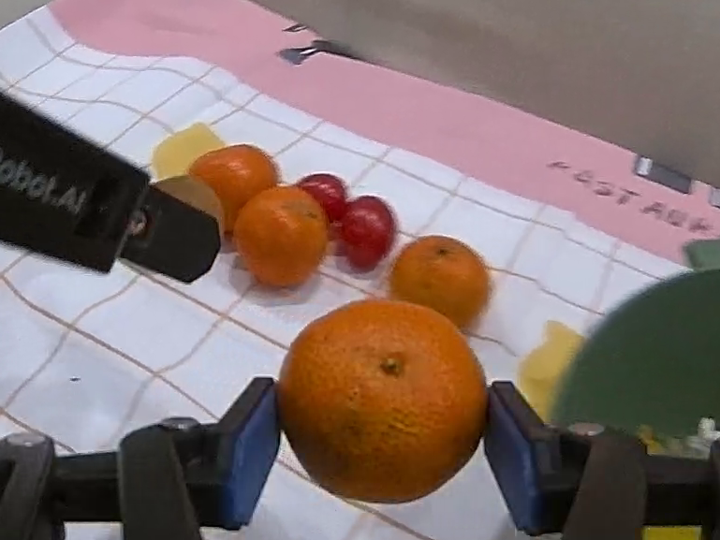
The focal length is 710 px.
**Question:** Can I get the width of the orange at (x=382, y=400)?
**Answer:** 40 millimetres.

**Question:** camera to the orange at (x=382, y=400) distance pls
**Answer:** 126 millimetres.

